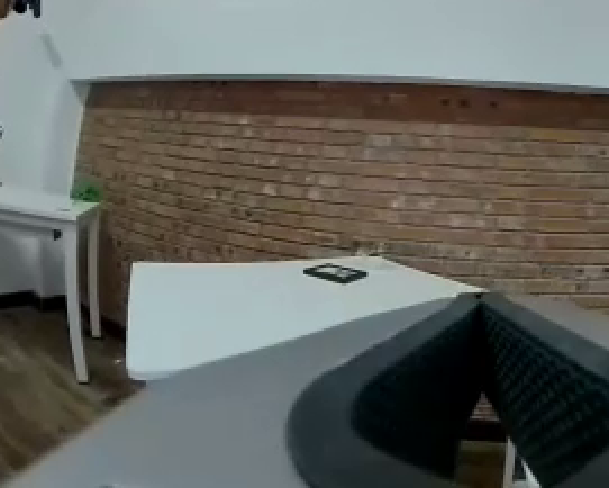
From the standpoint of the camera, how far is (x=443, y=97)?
1.145 meters

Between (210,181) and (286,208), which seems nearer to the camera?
(286,208)

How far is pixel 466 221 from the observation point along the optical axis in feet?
3.855

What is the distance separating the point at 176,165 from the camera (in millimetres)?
1816

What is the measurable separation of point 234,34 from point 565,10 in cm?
141.6

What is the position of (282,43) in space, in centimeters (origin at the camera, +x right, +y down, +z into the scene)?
(-14.9, -78.9, 130.6)

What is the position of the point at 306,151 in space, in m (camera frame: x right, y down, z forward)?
(-0.004, -0.375, 1.452)

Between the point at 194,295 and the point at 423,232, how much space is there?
80.2cm

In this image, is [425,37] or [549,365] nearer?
[549,365]

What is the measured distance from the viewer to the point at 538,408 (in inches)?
3.05

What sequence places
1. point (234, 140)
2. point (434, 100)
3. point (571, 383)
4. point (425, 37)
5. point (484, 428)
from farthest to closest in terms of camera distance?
point (234, 140) → point (484, 428) → point (434, 100) → point (425, 37) → point (571, 383)

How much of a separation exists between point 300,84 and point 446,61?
2.226ft

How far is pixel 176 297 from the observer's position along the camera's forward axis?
0.836 m

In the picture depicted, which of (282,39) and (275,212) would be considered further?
(275,212)

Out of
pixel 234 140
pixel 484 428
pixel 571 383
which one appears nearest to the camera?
pixel 571 383

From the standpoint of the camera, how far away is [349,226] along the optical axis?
1.398 m

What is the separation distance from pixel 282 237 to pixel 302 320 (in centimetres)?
82.5

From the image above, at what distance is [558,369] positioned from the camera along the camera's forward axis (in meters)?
0.068

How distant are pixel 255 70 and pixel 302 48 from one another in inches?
9.09

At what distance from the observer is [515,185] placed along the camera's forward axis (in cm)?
106.5

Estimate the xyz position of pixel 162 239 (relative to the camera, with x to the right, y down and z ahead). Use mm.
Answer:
(-718, 3, 1901)

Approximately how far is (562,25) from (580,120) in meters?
0.381

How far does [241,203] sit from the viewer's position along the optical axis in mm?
1635
